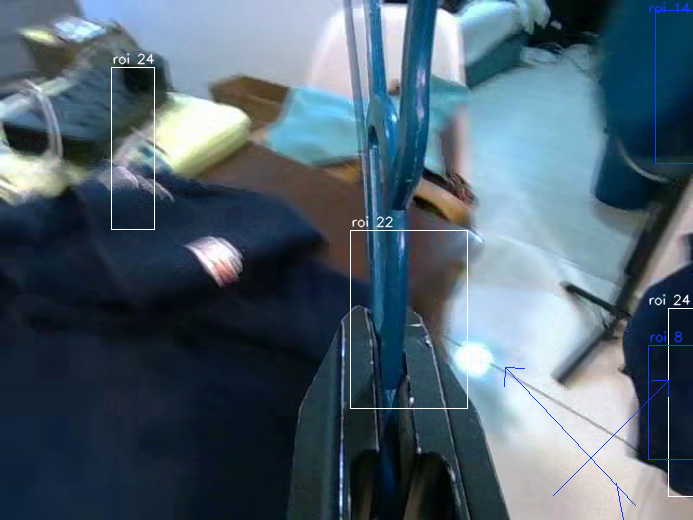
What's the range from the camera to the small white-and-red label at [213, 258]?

0.245 m

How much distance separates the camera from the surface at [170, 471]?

0.195 m

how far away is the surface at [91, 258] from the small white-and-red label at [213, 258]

0.065 m

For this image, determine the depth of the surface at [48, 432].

0.204 m

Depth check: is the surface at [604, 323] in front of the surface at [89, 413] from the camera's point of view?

No

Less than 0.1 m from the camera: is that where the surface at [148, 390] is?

No

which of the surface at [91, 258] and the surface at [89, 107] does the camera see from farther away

The surface at [89, 107]

